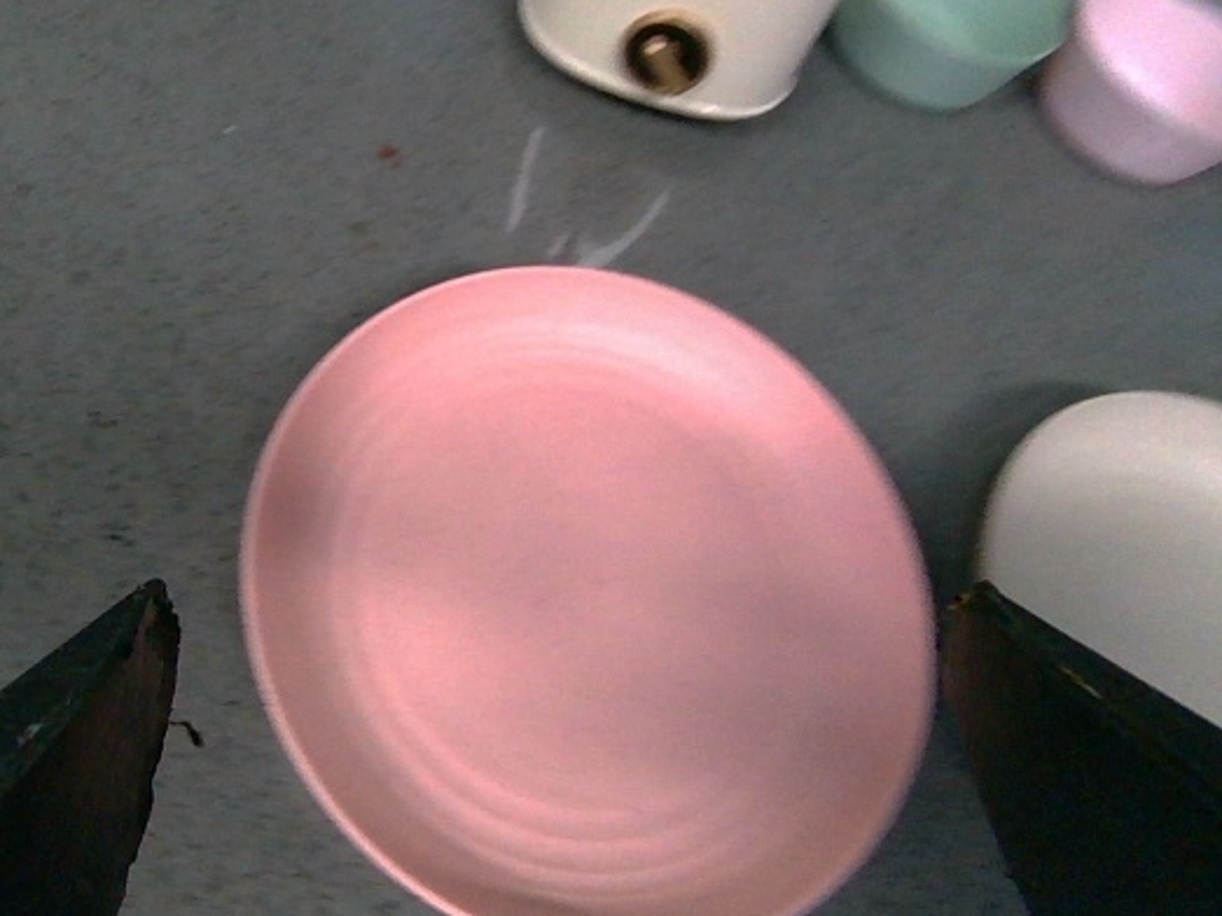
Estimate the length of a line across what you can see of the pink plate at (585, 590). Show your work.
True size ≈ 22.5 cm
Opposite edges: (246, 615), (928, 615)
Size in pixels = 928 − 246 = 682 px
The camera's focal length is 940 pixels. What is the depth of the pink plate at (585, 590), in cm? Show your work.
Depth = focal length × true size / size in pixels = 940 × 22.5 / 682 = 31.0 cm
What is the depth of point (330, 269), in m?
0.366
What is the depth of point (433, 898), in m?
0.247
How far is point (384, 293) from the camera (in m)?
0.367
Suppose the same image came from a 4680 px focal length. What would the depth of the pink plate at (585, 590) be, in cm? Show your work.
Depth = focal length × true size / size in pixels = 4680 × 22.5 / 682 = 154.4 cm
